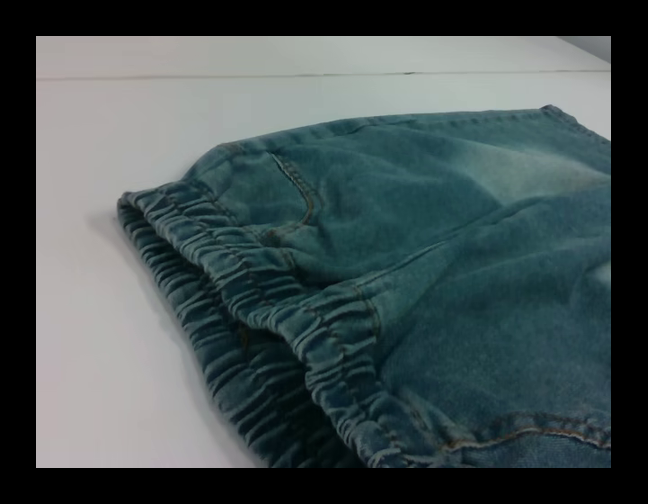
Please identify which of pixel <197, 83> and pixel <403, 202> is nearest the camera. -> Pixel <403, 202>.
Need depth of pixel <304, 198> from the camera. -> 31.8 cm.
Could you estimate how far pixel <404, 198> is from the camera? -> 34.0 cm.
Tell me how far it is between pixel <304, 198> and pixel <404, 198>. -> 6.4 cm.
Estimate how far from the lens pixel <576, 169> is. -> 44.8 cm.
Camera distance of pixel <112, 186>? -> 30.8 cm.
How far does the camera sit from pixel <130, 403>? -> 20.4 cm.
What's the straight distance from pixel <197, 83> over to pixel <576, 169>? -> 31.4 cm.
